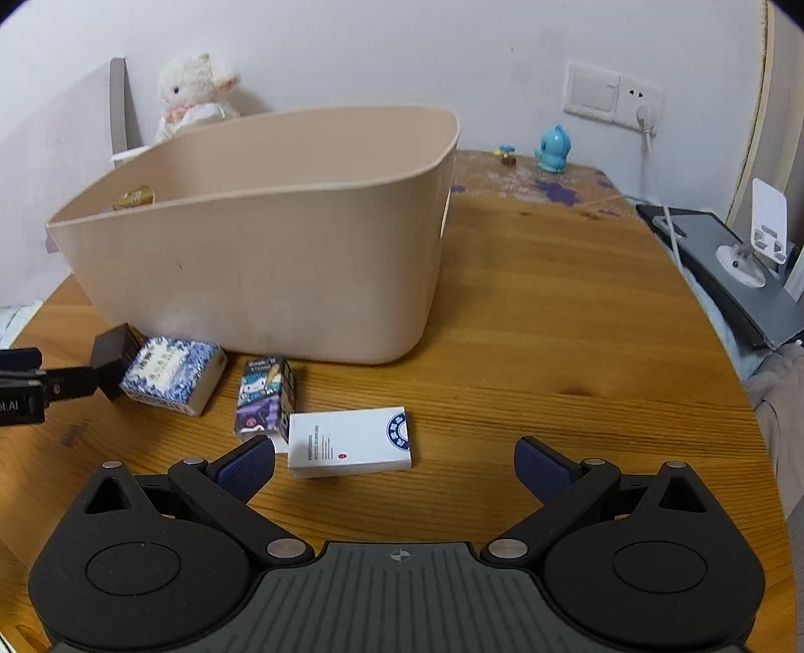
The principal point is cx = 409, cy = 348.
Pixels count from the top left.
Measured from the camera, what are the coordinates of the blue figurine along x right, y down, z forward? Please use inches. (8.5, -11.1, 17.5)
